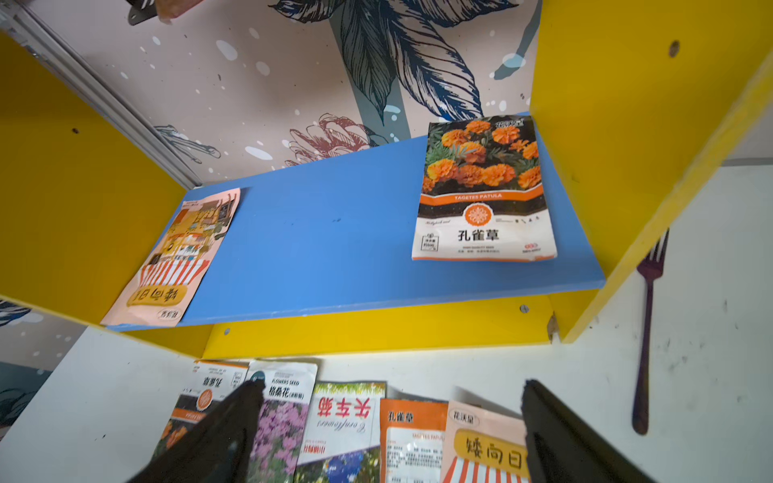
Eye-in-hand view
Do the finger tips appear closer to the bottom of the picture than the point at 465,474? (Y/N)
N.
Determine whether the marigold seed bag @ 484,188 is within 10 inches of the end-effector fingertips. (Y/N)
Y.
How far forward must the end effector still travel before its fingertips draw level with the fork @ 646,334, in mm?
Approx. 151 millimeters.
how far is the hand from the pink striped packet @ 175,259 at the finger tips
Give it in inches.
13.4 inches, roughly.
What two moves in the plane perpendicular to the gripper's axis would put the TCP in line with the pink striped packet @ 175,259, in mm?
Shift 255 millimeters to the left and 77 millimeters down.
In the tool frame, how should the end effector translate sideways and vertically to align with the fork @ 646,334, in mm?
Aligning the claw with the fork @ 646,334 in the gripper frame takes 267 millimeters to the right and 121 millimeters down.
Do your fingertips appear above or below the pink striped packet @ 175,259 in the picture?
The fingertips appear below the pink striped packet @ 175,259 in the picture.
